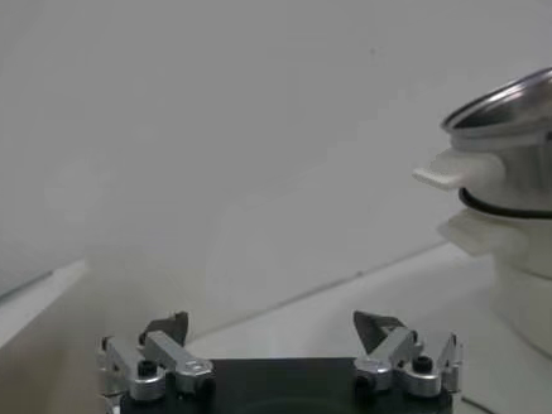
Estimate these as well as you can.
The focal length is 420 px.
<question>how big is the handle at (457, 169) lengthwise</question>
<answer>2.9 inches.</answer>
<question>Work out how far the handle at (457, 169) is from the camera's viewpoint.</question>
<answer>12.6 inches.</answer>
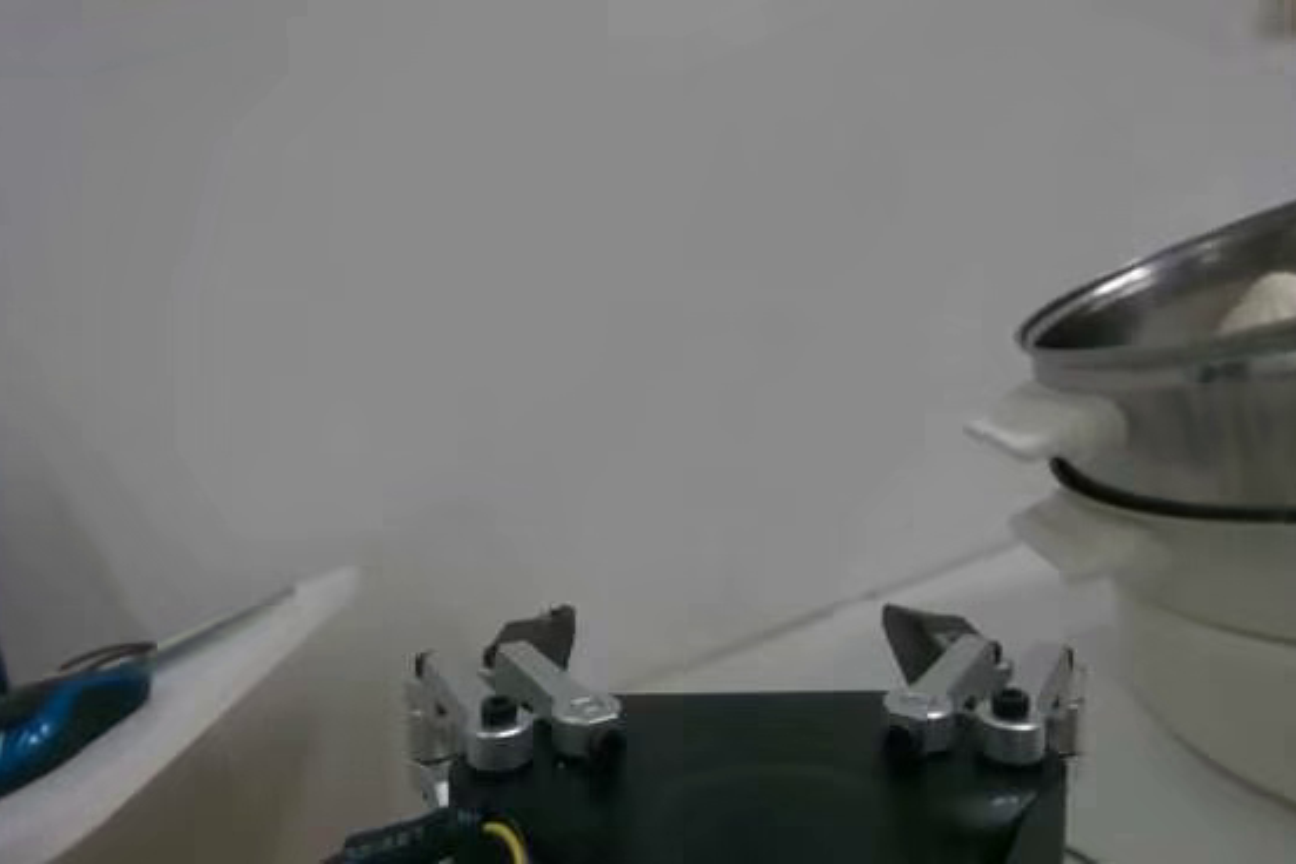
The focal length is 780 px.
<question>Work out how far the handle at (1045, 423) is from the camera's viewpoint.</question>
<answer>13.0 inches.</answer>
